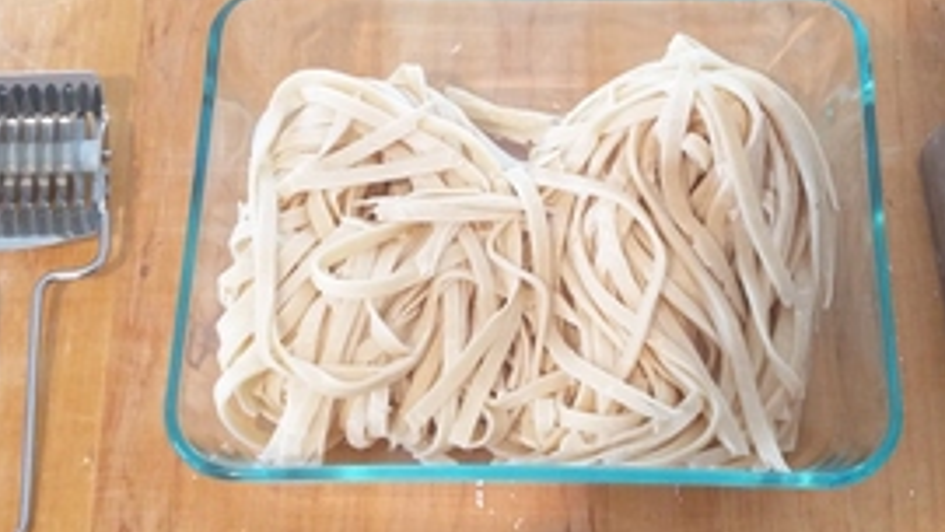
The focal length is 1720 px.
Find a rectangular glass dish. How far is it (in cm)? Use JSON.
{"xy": [551, 82], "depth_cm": 67.2}
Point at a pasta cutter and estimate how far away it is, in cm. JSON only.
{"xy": [8, 208], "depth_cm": 63.8}
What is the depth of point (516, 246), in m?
0.611
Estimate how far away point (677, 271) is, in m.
0.608
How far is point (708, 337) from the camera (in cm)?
60.6
